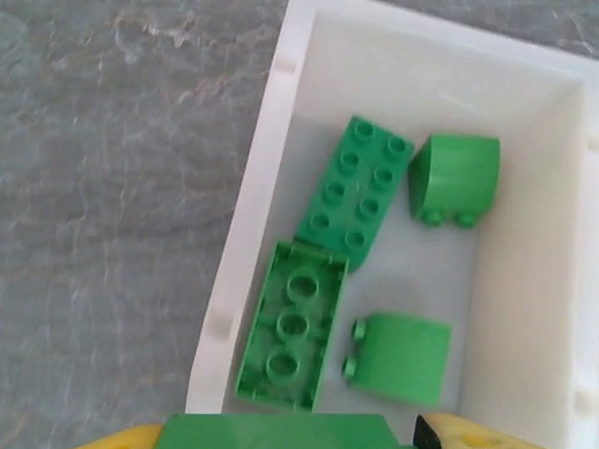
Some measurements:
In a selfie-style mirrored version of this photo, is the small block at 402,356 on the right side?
No.
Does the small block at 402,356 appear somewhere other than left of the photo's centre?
Yes.
